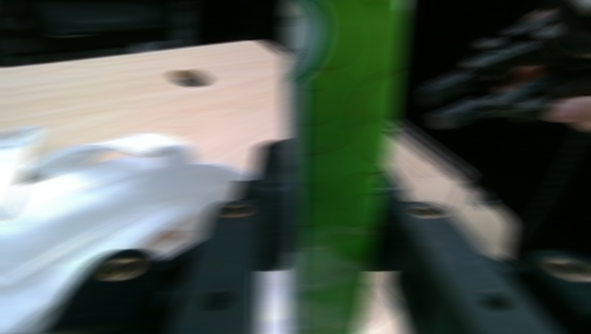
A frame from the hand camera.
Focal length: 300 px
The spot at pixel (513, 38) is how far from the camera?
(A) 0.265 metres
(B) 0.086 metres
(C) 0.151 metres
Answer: (A)
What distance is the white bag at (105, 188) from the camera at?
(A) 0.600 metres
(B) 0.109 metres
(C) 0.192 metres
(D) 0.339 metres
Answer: (C)
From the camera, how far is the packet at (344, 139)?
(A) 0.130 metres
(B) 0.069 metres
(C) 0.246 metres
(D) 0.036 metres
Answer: (B)
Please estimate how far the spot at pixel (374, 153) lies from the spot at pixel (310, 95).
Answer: 0.020 metres.
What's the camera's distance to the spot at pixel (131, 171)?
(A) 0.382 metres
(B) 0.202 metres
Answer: (B)
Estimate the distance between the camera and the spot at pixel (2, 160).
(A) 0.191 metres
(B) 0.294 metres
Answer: (A)
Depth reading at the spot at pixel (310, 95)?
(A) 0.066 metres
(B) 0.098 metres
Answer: (A)
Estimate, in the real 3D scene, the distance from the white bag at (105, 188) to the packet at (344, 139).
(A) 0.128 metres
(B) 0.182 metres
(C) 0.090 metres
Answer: (B)
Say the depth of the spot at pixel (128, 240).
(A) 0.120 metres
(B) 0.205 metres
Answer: (B)
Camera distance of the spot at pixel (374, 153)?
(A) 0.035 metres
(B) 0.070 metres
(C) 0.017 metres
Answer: (B)
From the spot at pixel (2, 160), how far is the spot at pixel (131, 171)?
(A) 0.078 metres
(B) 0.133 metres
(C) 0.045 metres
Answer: (A)
